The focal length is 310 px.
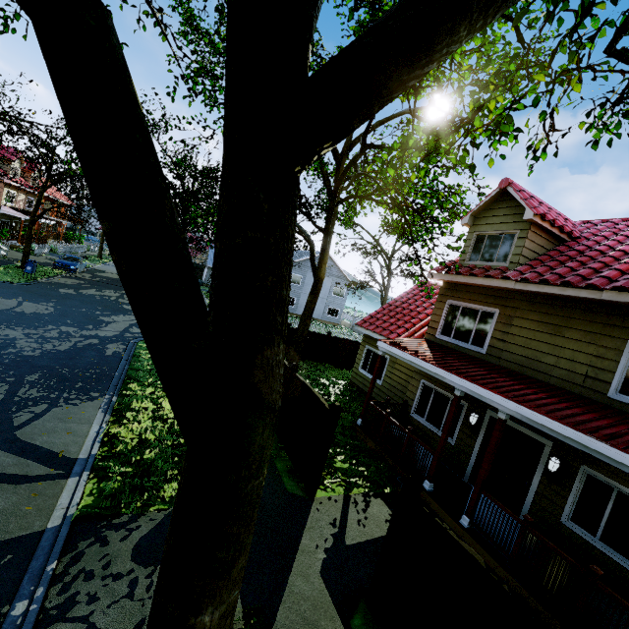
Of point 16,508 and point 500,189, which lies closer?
point 16,508

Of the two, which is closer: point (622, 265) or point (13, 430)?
point (13, 430)

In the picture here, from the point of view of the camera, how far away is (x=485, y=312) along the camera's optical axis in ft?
32.4

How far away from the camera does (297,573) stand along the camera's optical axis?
5301 millimetres

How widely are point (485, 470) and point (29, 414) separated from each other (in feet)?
35.1

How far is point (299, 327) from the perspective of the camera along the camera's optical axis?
16.7m

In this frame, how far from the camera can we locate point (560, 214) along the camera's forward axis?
409 inches

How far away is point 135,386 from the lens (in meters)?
10.5

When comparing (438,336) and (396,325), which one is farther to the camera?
(396,325)

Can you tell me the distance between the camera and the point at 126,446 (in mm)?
7309

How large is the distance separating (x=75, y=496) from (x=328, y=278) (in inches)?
1547

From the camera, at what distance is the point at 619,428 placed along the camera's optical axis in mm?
5719

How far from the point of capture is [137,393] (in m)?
9.92

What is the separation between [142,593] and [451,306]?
10670 millimetres

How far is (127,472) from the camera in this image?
6605mm

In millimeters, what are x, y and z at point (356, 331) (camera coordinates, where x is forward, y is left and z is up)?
(44125, -5860, -2413)

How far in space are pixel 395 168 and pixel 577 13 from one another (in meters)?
2.85

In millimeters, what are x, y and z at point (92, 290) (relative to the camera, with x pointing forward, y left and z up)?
(23578, 16615, 1805)

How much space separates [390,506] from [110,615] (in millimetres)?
5787

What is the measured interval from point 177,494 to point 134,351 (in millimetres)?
13480

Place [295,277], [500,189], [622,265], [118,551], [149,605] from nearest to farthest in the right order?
[149,605]
[118,551]
[622,265]
[500,189]
[295,277]

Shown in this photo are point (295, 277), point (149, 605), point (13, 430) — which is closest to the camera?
point (149, 605)

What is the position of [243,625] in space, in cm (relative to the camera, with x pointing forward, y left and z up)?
(431, 98, -427)
